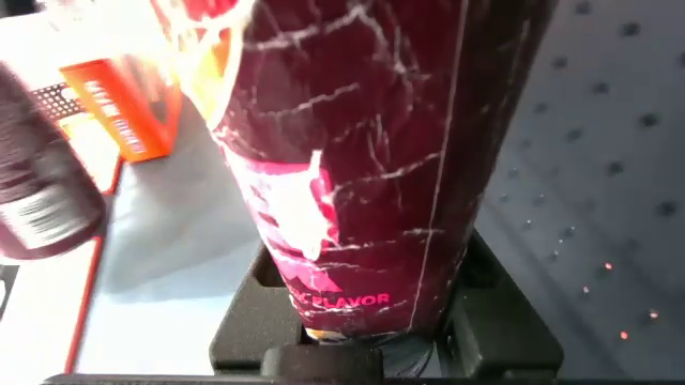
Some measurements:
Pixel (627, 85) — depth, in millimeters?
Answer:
153 millimeters.
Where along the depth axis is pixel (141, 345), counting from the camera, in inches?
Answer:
9.1 inches.
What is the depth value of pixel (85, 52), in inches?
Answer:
10.6 inches.
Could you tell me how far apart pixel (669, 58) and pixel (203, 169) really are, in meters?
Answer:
0.344 meters.
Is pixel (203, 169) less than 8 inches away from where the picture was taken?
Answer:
Nope.
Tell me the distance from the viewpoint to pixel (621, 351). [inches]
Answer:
7.5 inches.
